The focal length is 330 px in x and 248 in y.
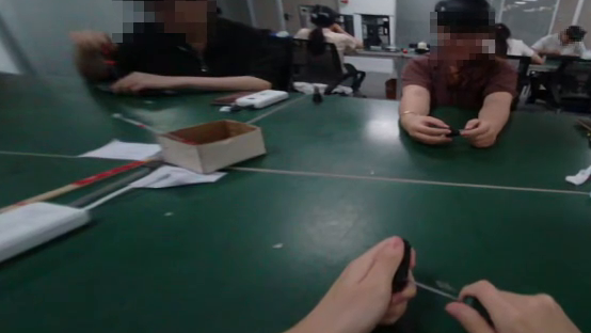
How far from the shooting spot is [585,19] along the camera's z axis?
12.544 feet

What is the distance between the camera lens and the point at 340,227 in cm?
50.0

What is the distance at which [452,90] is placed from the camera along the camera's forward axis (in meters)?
1.02

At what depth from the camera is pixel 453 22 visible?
2.835 ft

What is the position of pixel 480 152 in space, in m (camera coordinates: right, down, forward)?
(0.379, -0.038, 0.642)

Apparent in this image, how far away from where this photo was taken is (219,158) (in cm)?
68.2

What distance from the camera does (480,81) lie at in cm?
93.3

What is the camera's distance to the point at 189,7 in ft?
4.51

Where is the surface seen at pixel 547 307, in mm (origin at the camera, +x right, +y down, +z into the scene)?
(192, 157, 222)

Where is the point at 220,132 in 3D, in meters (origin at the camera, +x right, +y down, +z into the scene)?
(-0.127, -0.091, 0.765)

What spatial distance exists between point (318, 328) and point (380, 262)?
0.239 feet

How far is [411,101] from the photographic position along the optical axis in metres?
0.89

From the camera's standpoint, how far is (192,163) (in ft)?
2.24

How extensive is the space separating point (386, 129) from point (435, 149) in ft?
0.58
